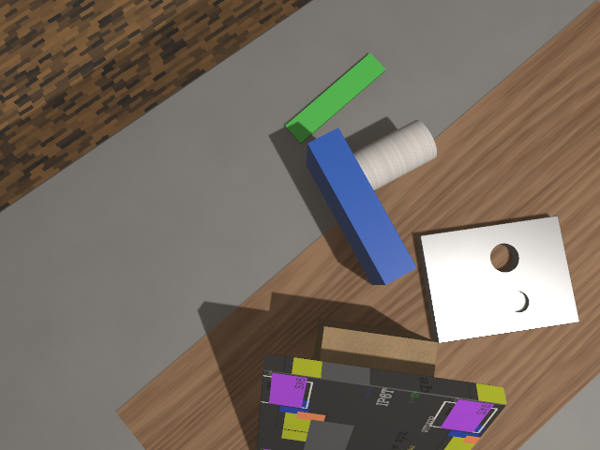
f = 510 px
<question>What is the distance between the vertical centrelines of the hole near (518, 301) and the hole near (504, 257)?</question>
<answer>38 mm</answer>
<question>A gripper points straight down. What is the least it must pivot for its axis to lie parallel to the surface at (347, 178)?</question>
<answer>90 degrees</answer>
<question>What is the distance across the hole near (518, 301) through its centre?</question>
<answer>18 mm</answer>
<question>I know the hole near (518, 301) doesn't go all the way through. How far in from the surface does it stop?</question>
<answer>5 mm</answer>
